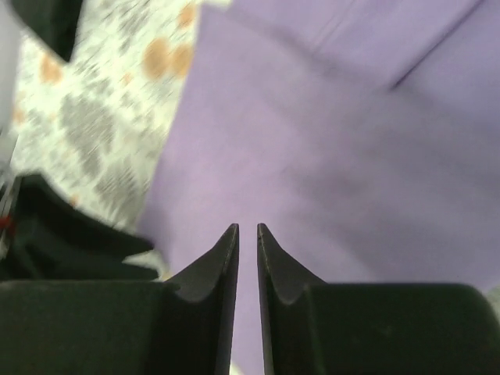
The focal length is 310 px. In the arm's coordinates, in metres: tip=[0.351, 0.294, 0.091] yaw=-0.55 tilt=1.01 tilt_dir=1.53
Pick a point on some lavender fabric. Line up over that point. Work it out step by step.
Lavender fabric: pixel (369, 169)
Where the gripper would land: (314, 216)
Offset right in the image: about 0.036 m
Offset up in the image: about 0.031 m
Image right, in the arm's axes = (cos(yaw), sin(yaw)) = (cos(-0.55), sin(-0.55)) = (0.853, -0.523)
Image up, in the arm's axes = (-sin(yaw), cos(yaw)) = (0.523, 0.853)
Move = offset right * image right + offset up * image up = 0.036 * (0.853, -0.523) + 0.031 * (0.523, 0.853) = (0.047, 0.008) m
Target = tip + move = (0.351, 0.294) + (0.047, 0.008) = (0.398, 0.302) m
Length of the move = sqrt(0.047^2 + 0.008^2) = 0.048 m
Lined up already (within 0.02 m)? 0.048 >= 0.02, so no
